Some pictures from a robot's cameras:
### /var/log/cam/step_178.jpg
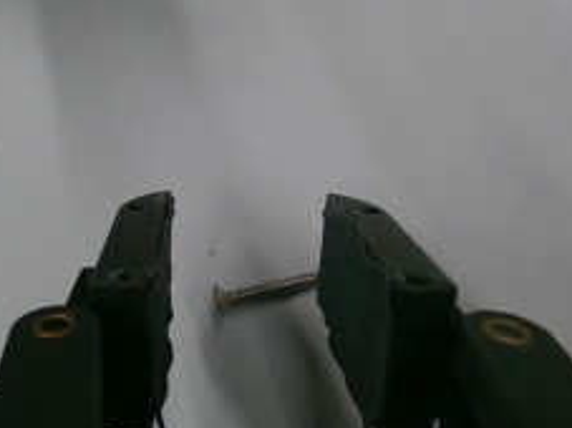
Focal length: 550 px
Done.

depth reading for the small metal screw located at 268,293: 12.0 centimetres
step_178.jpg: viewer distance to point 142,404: 7.1 centimetres
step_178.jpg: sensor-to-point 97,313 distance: 6.6 centimetres
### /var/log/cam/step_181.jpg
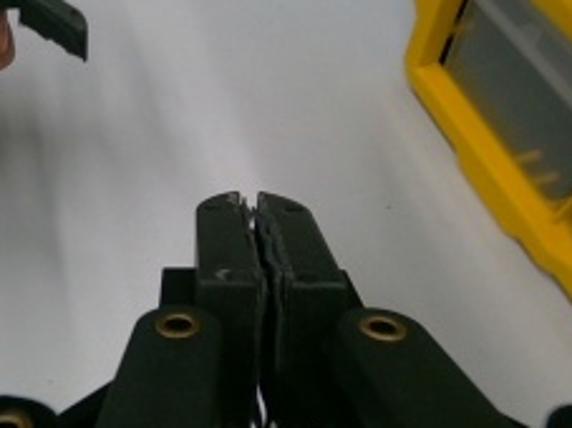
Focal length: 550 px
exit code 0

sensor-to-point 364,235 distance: 32.1 centimetres
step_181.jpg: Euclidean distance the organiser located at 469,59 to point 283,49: 12.6 centimetres
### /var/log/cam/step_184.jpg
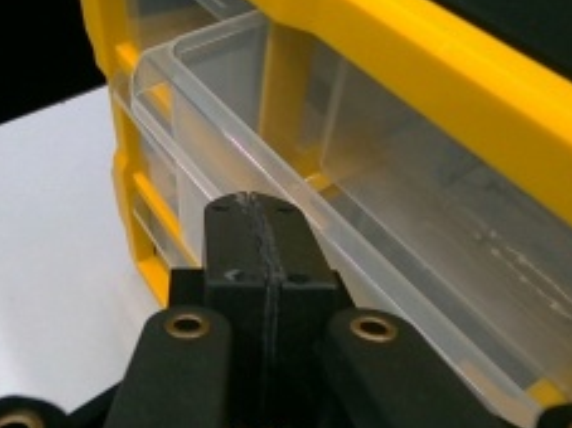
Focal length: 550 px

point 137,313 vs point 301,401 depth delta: 32.3 centimetres
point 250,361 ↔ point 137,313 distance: 34.7 centimetres
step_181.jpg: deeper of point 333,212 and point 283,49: point 283,49
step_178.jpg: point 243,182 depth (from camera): 13.2 centimetres
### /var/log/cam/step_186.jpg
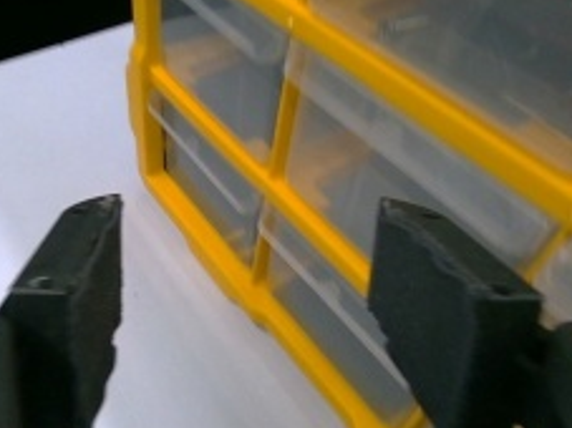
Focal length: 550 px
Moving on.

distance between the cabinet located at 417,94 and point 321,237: 9.4 centimetres
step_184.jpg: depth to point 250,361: 8.5 centimetres
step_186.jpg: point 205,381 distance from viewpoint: 33.3 centimetres
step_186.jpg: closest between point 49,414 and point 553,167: point 49,414
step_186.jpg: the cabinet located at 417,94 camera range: 19.0 centimetres
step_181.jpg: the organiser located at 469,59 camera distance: 33.0 centimetres
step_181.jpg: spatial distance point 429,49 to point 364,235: 12.2 centimetres
